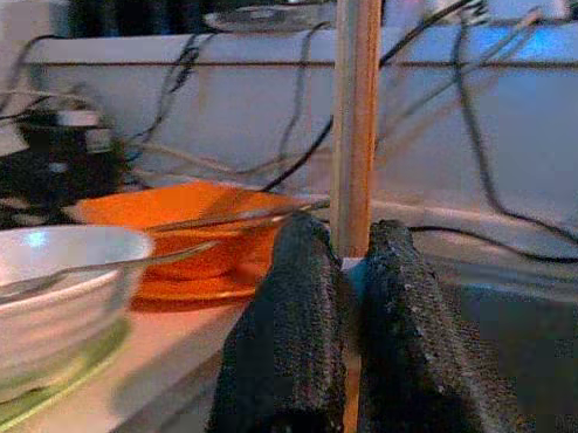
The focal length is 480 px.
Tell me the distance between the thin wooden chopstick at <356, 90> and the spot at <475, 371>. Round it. 2 inches
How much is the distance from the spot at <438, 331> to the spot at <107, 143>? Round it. 28 inches
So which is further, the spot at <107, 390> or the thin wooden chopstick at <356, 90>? The spot at <107, 390>
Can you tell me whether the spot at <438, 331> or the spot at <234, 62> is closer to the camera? The spot at <438, 331>
